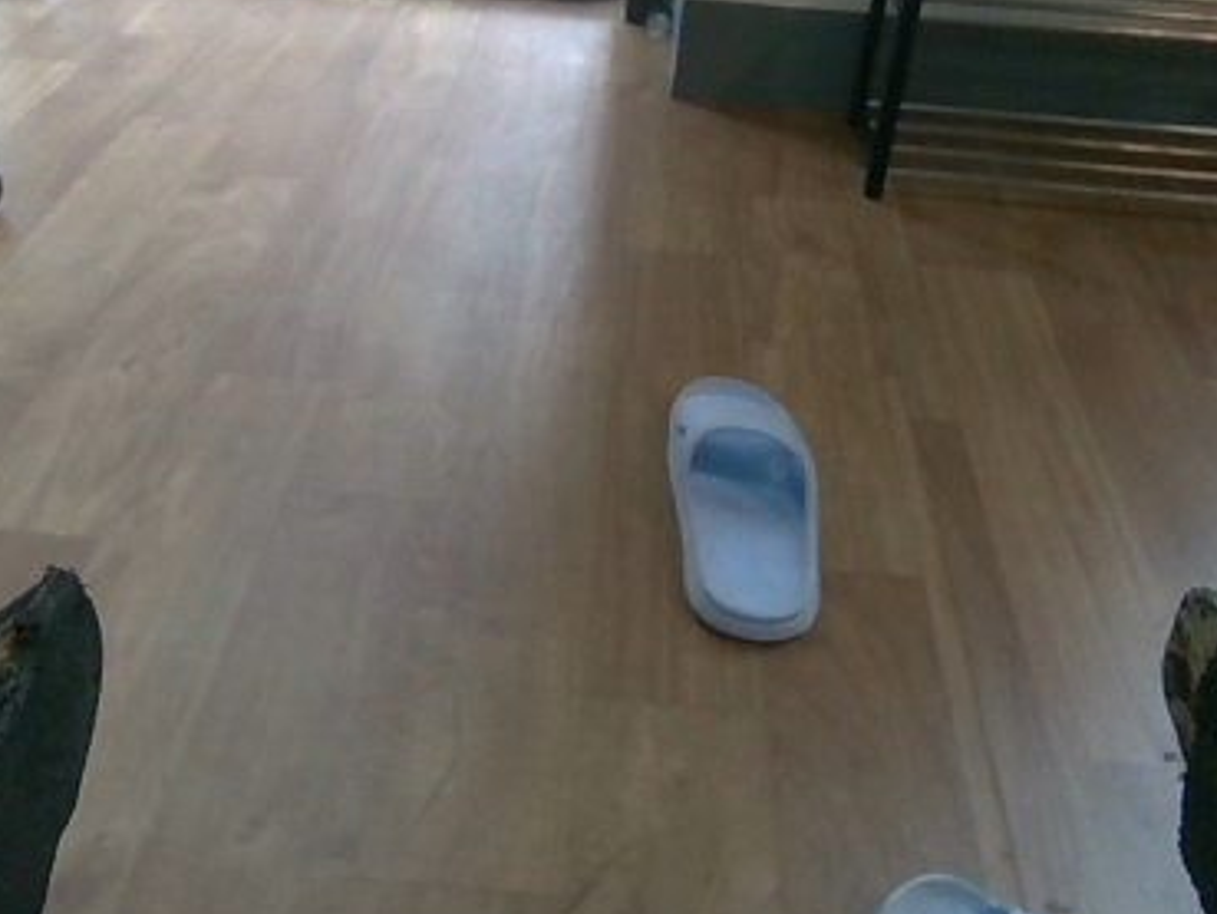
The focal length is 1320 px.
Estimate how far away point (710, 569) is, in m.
0.811
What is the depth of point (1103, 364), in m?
1.054
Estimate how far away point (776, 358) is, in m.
1.055
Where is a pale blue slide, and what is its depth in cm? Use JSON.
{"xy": [743, 473], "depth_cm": 88.4}
